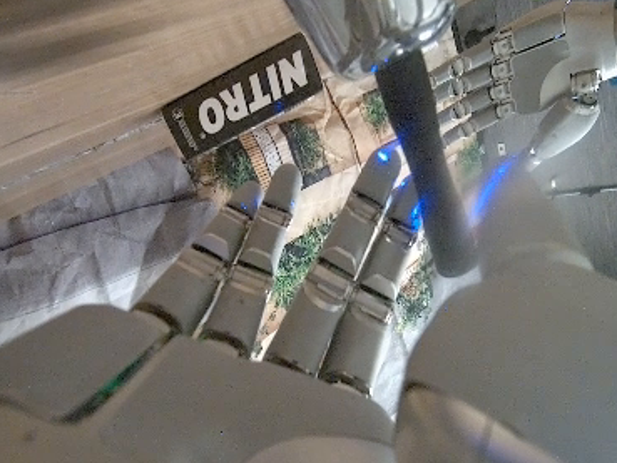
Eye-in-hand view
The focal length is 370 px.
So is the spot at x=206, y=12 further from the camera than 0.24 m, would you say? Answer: no
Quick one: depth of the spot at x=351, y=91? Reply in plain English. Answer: The depth is 0.850 m.
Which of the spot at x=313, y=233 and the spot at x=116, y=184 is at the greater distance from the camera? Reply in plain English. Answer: The spot at x=313, y=233 sits farther back.
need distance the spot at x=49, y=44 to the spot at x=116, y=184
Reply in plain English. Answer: They're about 0.505 m apart.
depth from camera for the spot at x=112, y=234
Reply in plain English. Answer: 0.591 m.
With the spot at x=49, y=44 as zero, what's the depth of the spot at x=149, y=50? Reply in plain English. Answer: Roughly 0.052 m farther from the camera.
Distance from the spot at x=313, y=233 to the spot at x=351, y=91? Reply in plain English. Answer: Close to 0.311 m.
